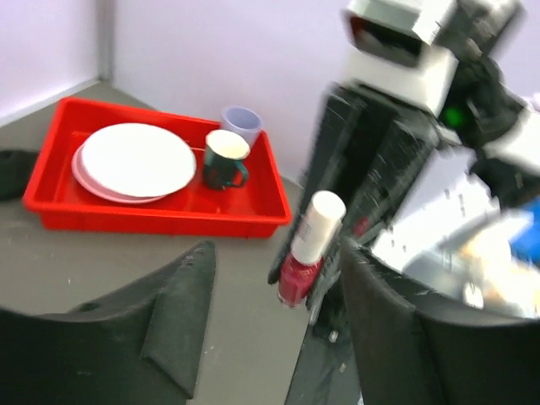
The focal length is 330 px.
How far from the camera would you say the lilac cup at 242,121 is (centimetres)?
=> 75.0 centimetres
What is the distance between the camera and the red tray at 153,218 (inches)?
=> 21.5 inches
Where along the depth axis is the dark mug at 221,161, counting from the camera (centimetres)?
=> 65.2 centimetres
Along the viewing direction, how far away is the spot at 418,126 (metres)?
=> 0.174 metres
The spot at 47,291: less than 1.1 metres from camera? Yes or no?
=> Yes
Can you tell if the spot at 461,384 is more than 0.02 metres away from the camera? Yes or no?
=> Yes
